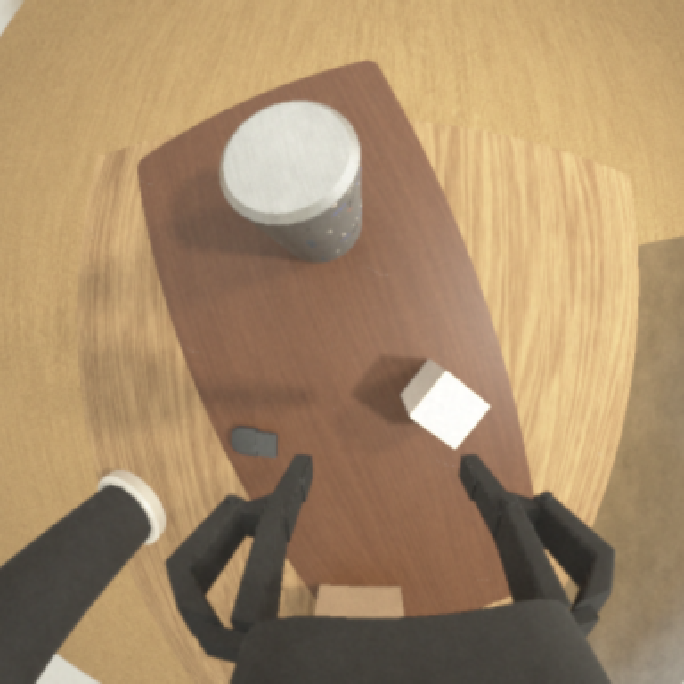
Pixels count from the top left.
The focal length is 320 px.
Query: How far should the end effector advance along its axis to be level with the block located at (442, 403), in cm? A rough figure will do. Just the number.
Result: 7
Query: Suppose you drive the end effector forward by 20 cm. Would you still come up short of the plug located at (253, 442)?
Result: No
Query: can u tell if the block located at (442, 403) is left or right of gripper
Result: right
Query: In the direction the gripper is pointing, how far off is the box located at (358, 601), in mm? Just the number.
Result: 90
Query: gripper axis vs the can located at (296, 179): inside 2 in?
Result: No
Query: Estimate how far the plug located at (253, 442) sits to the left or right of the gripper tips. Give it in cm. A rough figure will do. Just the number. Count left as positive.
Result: +10
